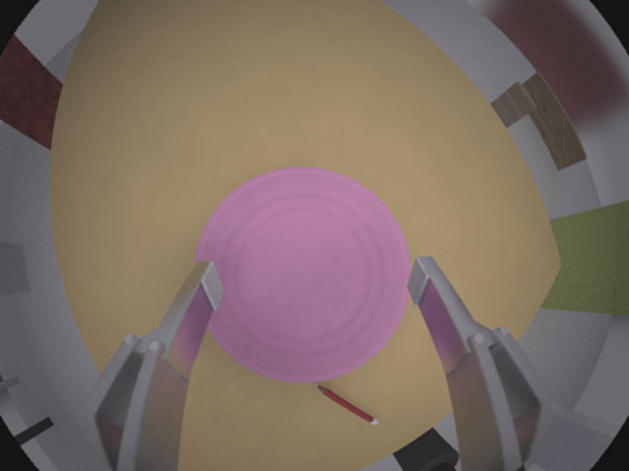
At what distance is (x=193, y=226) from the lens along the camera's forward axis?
0.676ft

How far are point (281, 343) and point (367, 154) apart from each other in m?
0.216

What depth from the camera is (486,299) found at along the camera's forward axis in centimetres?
23.0

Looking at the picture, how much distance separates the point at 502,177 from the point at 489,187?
49mm

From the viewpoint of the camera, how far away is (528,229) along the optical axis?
0.255 meters

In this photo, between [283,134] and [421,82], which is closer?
[283,134]

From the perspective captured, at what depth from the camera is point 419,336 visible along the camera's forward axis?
0.706 ft

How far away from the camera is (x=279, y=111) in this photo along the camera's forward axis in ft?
0.759

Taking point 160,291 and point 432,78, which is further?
point 432,78

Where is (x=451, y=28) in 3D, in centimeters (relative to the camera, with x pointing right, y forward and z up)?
(140.4, 128.8, 211.9)

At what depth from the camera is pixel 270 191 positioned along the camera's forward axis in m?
0.203

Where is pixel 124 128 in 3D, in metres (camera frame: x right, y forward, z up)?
(-0.266, 0.209, 0.150)

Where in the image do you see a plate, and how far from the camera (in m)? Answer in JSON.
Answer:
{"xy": [305, 274], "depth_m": 0.208}

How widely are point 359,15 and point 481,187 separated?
389 mm

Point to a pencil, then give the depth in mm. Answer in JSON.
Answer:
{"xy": [347, 405], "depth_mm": 190}

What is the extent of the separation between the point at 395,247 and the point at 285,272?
0.107 m

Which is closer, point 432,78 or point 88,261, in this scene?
point 88,261

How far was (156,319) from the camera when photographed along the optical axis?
0.189 m

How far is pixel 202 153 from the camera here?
216 millimetres
